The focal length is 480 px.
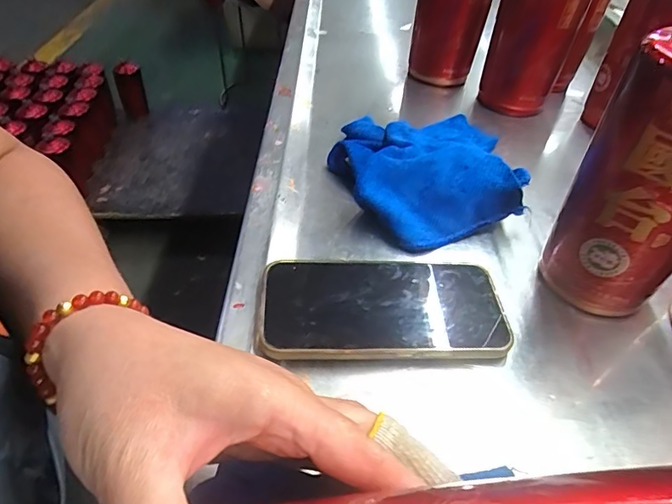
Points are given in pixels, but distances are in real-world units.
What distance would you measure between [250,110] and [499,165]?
5.324 feet

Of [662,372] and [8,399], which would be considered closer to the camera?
[8,399]

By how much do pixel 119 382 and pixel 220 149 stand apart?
143.7 cm

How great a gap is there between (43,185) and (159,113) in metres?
1.434

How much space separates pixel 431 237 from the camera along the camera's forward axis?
0.375 metres

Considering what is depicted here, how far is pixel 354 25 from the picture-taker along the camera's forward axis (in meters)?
1.181

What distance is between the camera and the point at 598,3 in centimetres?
52.0

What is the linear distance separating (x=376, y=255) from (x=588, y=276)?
14.4 centimetres

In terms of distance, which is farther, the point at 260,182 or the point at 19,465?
the point at 260,182

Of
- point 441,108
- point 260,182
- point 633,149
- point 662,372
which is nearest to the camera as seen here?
point 633,149

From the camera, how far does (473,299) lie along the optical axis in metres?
0.327

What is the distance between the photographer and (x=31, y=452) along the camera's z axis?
0.680ft

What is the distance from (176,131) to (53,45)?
976 mm

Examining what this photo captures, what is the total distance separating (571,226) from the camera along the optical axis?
31.8cm

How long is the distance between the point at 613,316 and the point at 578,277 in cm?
4.2

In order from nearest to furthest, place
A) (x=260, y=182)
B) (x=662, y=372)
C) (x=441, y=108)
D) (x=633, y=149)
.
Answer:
1. (x=633, y=149)
2. (x=662, y=372)
3. (x=260, y=182)
4. (x=441, y=108)

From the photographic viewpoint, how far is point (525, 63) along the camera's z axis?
0.502 metres

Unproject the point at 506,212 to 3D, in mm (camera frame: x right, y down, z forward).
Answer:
(136, -31, 384)

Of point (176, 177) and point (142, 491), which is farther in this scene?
point (176, 177)

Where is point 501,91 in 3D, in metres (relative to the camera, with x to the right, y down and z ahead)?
(0.187, -0.181, 0.544)

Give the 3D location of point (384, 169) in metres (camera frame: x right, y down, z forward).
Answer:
(0.039, -0.066, 0.386)

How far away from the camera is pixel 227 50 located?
2.071 metres

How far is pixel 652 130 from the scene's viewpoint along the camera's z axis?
0.820 feet
